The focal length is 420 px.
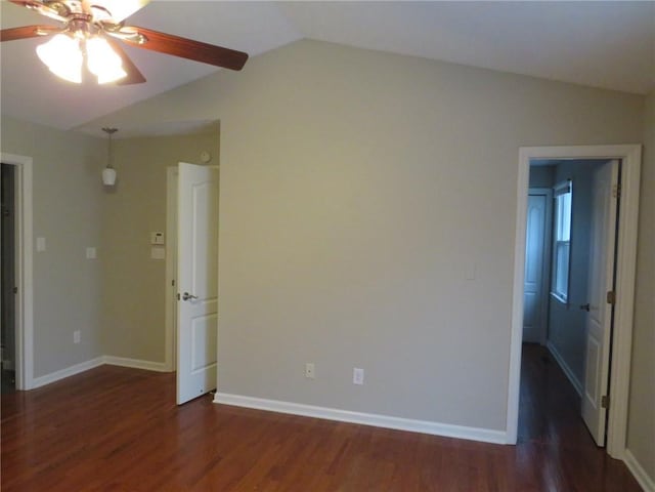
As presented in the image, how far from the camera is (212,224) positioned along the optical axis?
3707mm

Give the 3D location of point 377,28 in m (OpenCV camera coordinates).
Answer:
(0.32, -1.42, 2.73)

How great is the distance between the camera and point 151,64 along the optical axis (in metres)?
3.17

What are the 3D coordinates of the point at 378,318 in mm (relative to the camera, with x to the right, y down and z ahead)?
(384, 547, 3176)

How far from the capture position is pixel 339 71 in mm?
3203

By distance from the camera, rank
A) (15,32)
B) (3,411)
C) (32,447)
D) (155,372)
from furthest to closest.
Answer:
1. (155,372)
2. (3,411)
3. (32,447)
4. (15,32)

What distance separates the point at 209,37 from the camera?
302cm

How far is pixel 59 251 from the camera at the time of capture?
3975mm

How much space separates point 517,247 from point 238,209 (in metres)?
2.15

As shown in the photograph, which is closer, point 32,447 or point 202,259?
point 32,447

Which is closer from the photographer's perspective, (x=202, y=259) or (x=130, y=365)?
(x=202, y=259)

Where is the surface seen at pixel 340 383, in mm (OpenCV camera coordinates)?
(100, 1079, 3283)

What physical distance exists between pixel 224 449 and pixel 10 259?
2887 millimetres

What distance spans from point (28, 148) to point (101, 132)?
67 cm

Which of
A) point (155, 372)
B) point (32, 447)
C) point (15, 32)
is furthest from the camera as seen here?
point (155, 372)

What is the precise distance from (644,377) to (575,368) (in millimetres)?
1643

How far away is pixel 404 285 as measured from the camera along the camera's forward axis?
3117 mm

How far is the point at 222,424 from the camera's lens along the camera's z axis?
10.4ft

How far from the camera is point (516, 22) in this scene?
2.18 meters

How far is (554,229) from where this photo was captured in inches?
216

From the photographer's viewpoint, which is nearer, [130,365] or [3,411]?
[3,411]

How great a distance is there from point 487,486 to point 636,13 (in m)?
2.56

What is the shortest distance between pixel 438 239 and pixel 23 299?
3.57m
